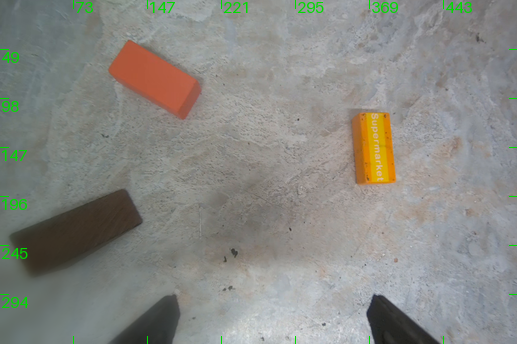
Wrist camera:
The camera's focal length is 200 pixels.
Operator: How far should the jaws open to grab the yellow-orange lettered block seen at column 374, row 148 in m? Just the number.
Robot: 0.032
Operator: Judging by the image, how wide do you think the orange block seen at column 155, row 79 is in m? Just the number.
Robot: 0.032
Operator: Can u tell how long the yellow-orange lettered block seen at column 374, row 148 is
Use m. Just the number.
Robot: 0.058
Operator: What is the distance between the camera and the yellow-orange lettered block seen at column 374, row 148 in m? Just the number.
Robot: 0.174
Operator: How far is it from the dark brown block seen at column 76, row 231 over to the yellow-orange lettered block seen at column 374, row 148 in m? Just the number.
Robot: 0.233
